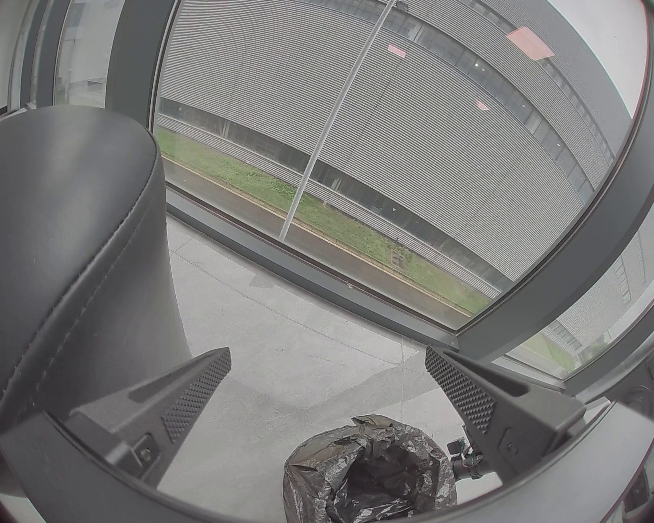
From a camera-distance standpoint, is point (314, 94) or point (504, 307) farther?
point (504, 307)

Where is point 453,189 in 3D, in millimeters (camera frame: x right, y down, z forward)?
(319, -177, 448)

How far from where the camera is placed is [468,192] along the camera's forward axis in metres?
0.44

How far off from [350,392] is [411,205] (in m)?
0.50

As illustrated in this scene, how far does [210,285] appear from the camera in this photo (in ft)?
1.67

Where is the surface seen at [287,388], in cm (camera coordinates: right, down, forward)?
(-9.0, 29.1, 42.4)

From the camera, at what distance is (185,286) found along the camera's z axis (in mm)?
474

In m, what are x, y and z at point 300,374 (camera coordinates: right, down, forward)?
(-0.063, 0.272, 0.461)

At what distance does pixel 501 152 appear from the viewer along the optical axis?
1.184 ft

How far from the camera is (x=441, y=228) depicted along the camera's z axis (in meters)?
0.52

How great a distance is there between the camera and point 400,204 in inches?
19.92

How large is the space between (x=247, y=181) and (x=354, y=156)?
31.9 cm

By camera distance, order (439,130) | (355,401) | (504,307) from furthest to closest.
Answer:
1. (504,307)
2. (355,401)
3. (439,130)

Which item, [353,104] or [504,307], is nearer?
[353,104]

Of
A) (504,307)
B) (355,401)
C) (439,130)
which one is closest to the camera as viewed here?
(439,130)

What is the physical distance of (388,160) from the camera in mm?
450

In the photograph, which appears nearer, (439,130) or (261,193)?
(439,130)

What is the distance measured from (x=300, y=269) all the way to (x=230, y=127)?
0.47 meters

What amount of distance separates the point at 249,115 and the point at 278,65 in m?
0.15

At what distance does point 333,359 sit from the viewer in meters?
0.52

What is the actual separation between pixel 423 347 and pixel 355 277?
36.9 centimetres

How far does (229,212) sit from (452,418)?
1010 millimetres

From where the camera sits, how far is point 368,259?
625 millimetres
